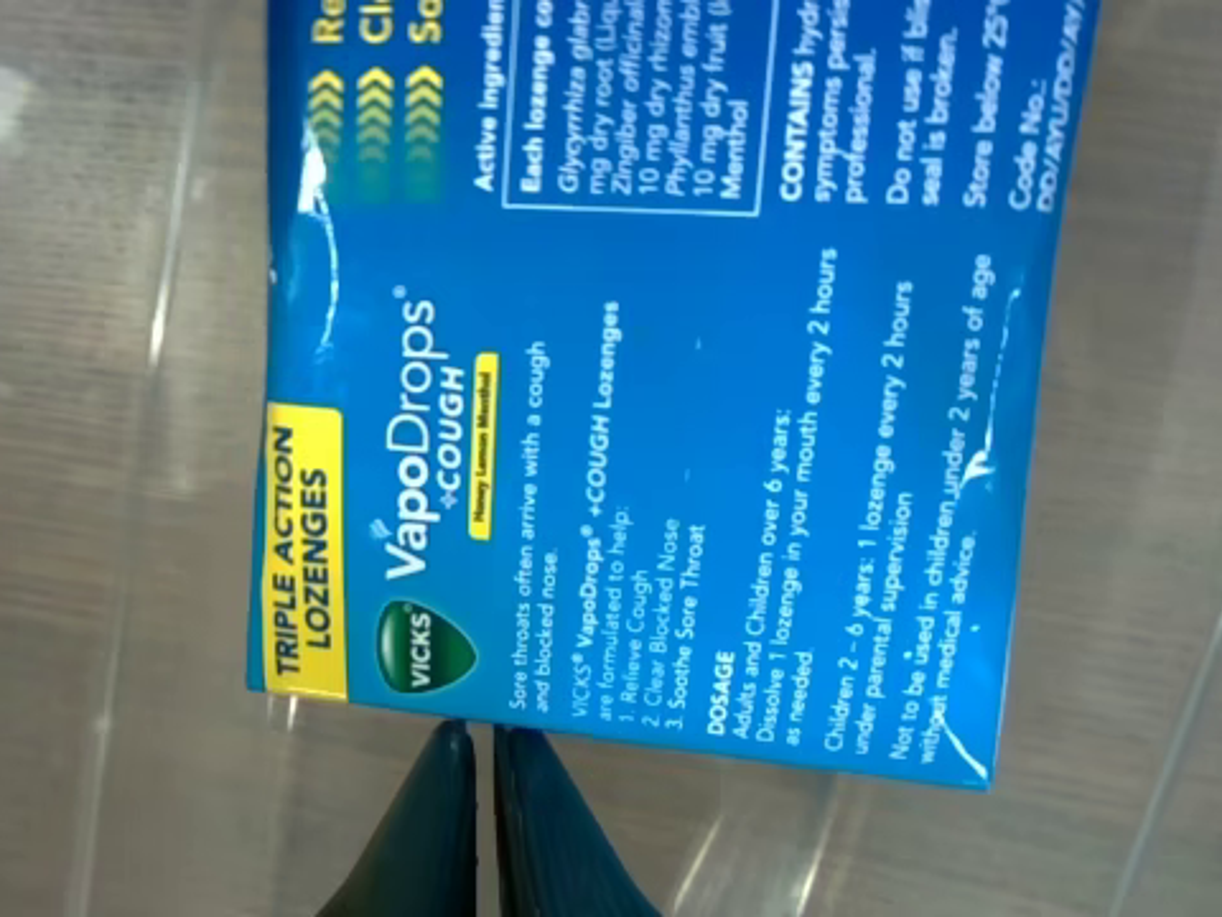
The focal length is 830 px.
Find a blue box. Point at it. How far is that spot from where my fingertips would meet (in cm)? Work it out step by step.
Where the fingertips would meet: pixel (502, 758), depth: about 9.5 cm
Blue box: pixel (668, 220), depth: about 7.8 cm
Ahead = object depth - fingertip depth = 7.8 - 9.5 = -1.7 cm
Right of the fingertips: about 1.6 cm
Down from the fingertips: about -5.7 cm
Total distance = sqrt(ahead^2 + right^2 + down^2) = sqrt((-1.7)^2 + 1.6^2 + (-5.7)^2) = 6.2 cm
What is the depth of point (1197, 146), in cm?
14.2
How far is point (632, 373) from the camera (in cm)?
8.1
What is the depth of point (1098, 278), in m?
0.147
